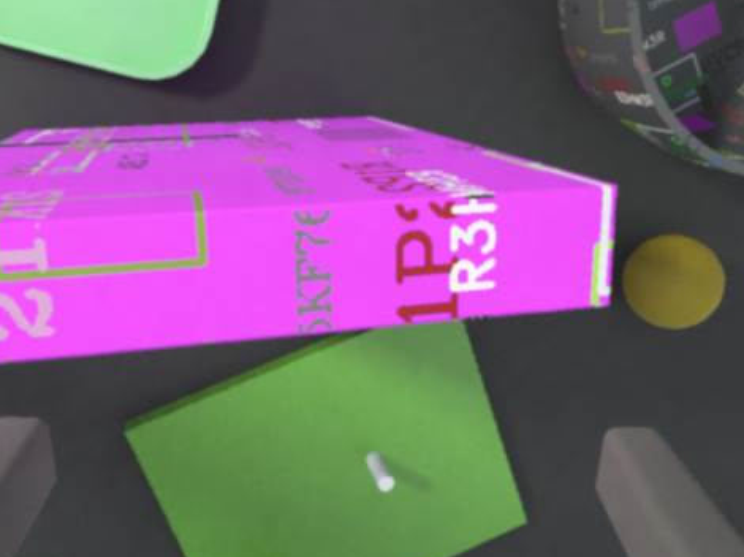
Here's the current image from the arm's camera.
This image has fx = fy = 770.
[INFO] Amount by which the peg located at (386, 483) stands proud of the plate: 2 cm
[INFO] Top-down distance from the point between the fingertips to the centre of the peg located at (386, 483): 13 cm
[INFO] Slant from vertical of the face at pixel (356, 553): 90 degrees
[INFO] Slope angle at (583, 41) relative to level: 80 degrees
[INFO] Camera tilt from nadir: 21 degrees
